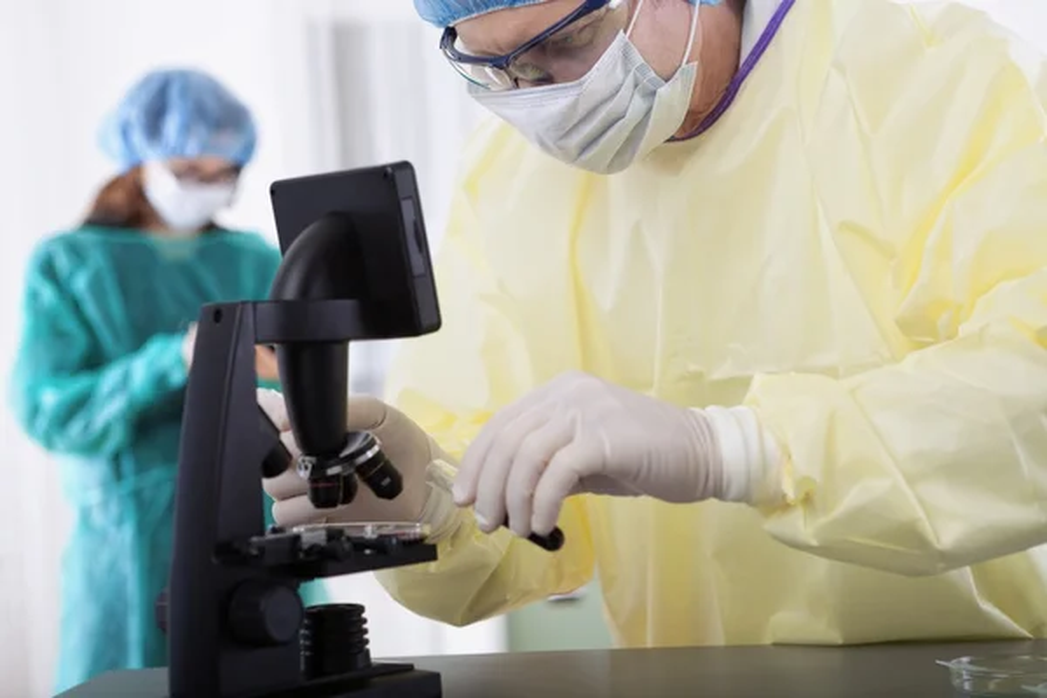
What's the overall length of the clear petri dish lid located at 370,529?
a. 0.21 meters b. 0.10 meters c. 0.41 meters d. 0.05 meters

b

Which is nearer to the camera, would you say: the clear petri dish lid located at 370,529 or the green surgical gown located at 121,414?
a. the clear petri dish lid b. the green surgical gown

a

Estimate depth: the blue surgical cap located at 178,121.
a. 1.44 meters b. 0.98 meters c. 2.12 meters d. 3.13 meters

d

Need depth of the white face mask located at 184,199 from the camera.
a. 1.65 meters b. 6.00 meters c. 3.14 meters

c

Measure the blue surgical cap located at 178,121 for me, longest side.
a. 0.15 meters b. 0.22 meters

b

